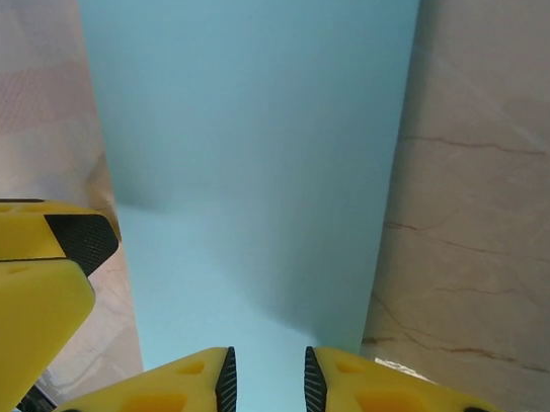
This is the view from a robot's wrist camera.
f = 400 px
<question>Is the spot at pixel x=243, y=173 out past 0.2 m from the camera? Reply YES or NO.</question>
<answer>NO</answer>
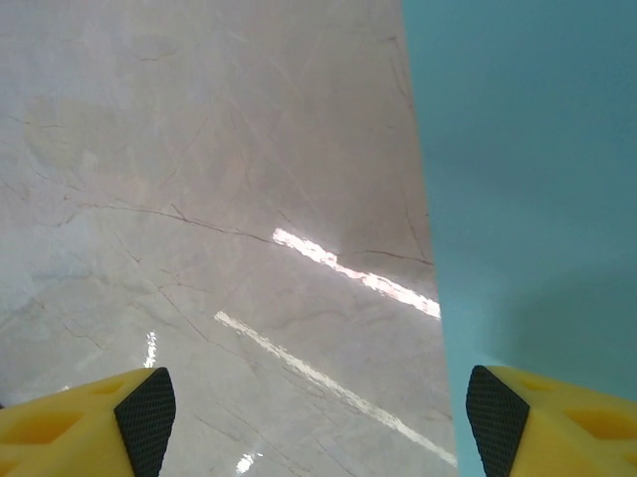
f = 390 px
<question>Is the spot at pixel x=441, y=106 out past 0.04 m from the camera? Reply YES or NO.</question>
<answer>YES</answer>
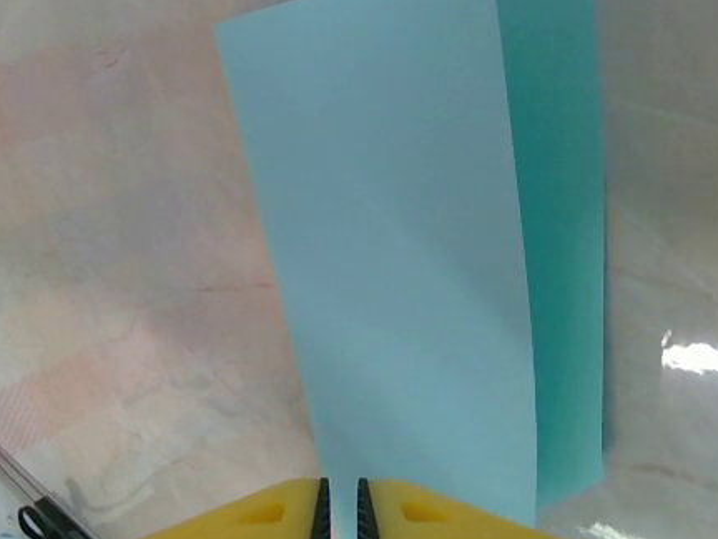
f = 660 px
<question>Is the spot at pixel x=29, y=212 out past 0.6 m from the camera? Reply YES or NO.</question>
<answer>NO</answer>
